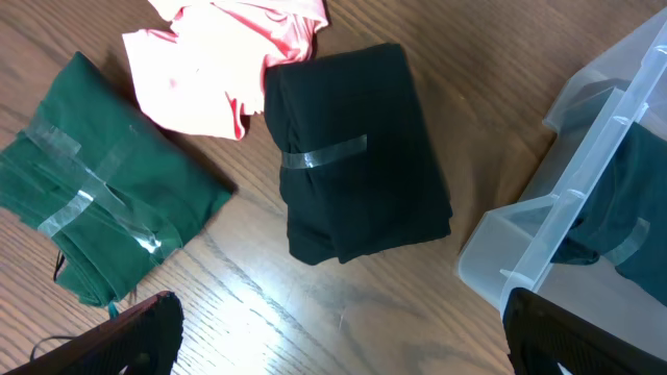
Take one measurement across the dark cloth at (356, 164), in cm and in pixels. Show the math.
True span ~ 16.3 cm
Edges: (334, 56), (375, 251)
Span in the image = sqrt((375 - 334)**2 + (251 - 56)**2) = 199 px
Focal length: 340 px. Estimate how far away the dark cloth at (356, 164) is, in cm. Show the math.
Depth = focal length * true span / span in the image = 340 * 16.3 / 199 = 27.8 cm
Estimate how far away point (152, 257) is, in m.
0.275
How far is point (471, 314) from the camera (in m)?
0.311
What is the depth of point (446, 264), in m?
0.314
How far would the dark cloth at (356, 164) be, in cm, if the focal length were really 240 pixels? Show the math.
Depth = focal length * true span / span in the image = 240 * 16.3 / 199 = 19.7 cm
